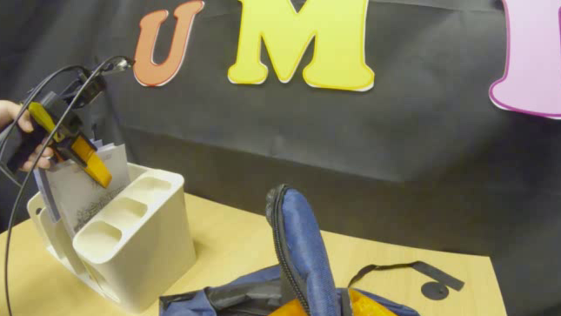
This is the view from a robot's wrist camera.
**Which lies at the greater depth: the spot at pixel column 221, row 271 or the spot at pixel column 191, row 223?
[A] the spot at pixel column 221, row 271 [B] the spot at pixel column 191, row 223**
[B]

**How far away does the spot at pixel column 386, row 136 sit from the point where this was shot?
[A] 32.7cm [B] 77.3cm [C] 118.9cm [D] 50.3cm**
[D]

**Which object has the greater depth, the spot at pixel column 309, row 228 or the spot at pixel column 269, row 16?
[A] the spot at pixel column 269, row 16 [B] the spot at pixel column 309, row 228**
[A]

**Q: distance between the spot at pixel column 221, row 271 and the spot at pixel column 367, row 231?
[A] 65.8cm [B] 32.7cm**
[B]

